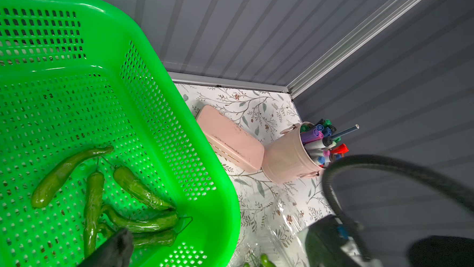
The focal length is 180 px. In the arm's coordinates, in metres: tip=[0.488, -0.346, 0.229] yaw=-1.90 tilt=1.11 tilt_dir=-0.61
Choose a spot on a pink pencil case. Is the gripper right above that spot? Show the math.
Pink pencil case: pixel (232, 142)
Spot straight below the gripper: (146, 247)
Error right in the image ~ 0.127 m
Error up in the image ~ 0.169 m
Image right, in the arm's axes = (cos(yaw), sin(yaw)) = (cos(-1.90), sin(-1.90)) = (-0.323, -0.946)
Image up, in the arm's axes = (-sin(yaw), cos(yaw)) = (0.946, -0.323)
Move = error right * image right + error up * image up = 0.127 * (-0.323, -0.946) + 0.169 * (0.946, -0.323) = (0.119, -0.175) m
Goal = tip + move = (0.488, -0.346) + (0.119, -0.175) = (0.607, -0.521) m
Length of the move = sqrt(0.119**2 + (-0.175)**2) = 0.212 m
Lined up (within 0.02 m)? 0.212 >= 0.02, so no
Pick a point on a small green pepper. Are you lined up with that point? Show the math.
Small green pepper: pixel (57, 177)
Spot straight below the gripper: (146, 247)
Error right in the image ~ -0.117 m
Error up in the image ~ 0.065 m
Image right, in the arm's axes = (cos(yaw), sin(yaw)) = (cos(-1.90), sin(-1.90)) = (-0.323, -0.946)
Image up, in the arm's axes = (-sin(yaw), cos(yaw)) = (0.946, -0.323)
Move = error right * image right + error up * image up = -0.117 * (-0.323, -0.946) + 0.065 * (0.946, -0.323) = (0.099, 0.090) m
Goal = tip + move = (0.488, -0.346) + (0.099, 0.090) = (0.587, -0.256) m
Length of the move = sqrt(0.099**2 + 0.090**2) = 0.134 m
Lined up (within 0.02 m)? 0.134 >= 0.02, so no
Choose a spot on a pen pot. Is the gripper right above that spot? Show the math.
Pen pot: pixel (287, 163)
Spot straight below the gripper: (146, 247)
Error right in the image ~ 0.234 m
Error up in the image ~ 0.135 m
Image right, in the arm's axes = (cos(yaw), sin(yaw)) = (cos(-1.90), sin(-1.90)) = (-0.323, -0.946)
Image up, in the arm's axes = (-sin(yaw), cos(yaw)) = (0.946, -0.323)
Move = error right * image right + error up * image up = 0.234 * (-0.323, -0.946) + 0.135 * (0.946, -0.323) = (0.052, -0.265) m
Goal = tip + move = (0.488, -0.346) + (0.052, -0.265) = (0.540, -0.611) m
Length of the move = sqrt(0.052**2 + (-0.265)**2) = 0.270 m
Lined up (within 0.02 m)? 0.270 >= 0.02, so no
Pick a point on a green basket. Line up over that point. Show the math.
Green basket: pixel (66, 83)
Spot straight below the gripper: (146, 247)
Error right in the image ~ -0.160 m
Error up in the image ~ 0.202 m
Image right, in the arm's axes = (cos(yaw), sin(yaw)) = (cos(-1.90), sin(-1.90)) = (-0.323, -0.946)
Image up, in the arm's axes = (-sin(yaw), cos(yaw)) = (0.946, -0.323)
Move = error right * image right + error up * image up = -0.160 * (-0.323, -0.946) + 0.202 * (0.946, -0.323) = (0.243, 0.086) m
Goal = tip + move = (0.488, -0.346) + (0.243, 0.086) = (0.731, -0.260) m
Length of the move = sqrt(0.243**2 + 0.086**2) = 0.258 m
Already lined up (within 0.02 m)? 0.258 >= 0.02, so no
